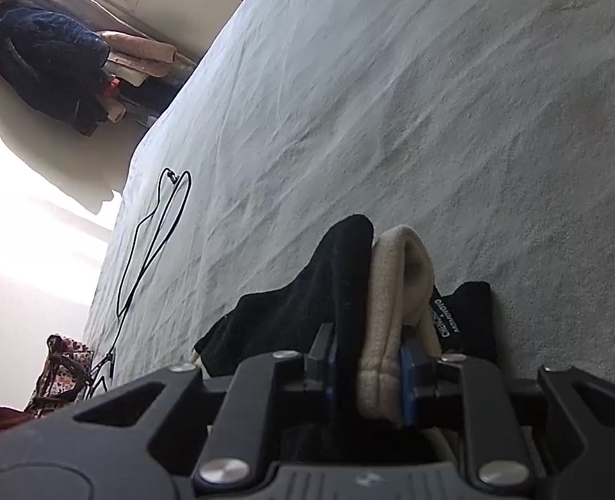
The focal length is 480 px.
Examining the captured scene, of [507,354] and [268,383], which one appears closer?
[268,383]

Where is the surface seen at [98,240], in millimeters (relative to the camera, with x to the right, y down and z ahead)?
(-1050, -36, 2221)

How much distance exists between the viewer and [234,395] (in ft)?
0.271

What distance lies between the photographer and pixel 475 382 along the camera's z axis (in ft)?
0.272

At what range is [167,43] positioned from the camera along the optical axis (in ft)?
7.907

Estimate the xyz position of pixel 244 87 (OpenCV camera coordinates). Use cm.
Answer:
(-10.5, -25.6, 72.4)

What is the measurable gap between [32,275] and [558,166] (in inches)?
87.19

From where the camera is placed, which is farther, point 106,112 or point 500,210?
point 106,112

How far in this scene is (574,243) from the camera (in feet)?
0.502

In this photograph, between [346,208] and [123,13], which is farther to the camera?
[123,13]

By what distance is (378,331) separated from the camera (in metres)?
0.119

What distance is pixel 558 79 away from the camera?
0.601 ft

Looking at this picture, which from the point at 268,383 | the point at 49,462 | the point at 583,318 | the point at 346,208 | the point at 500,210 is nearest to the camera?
the point at 49,462

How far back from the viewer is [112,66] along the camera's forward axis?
223.2cm

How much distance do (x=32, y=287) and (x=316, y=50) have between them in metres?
1.915

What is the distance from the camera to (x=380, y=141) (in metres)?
0.302

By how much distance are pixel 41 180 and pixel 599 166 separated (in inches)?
98.52

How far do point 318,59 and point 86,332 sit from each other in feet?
3.882

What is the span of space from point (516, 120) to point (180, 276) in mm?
494

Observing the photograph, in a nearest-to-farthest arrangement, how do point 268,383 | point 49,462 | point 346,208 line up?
1. point 49,462
2. point 268,383
3. point 346,208

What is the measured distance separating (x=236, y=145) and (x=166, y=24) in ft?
7.043

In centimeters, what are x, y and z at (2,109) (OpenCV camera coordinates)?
(-170.4, -72.5, 214.5)

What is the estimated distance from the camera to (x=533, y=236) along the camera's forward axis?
0.171 meters
